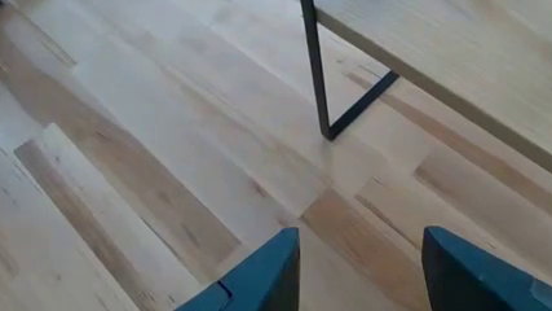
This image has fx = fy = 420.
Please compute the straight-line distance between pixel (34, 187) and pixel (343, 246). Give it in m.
0.280 meters
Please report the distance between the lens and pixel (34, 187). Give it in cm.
39.9 centimeters
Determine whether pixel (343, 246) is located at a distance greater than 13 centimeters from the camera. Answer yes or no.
yes
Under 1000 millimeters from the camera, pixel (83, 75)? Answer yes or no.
yes
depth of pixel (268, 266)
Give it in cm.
8.0 centimeters
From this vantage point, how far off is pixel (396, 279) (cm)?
30.1 centimeters
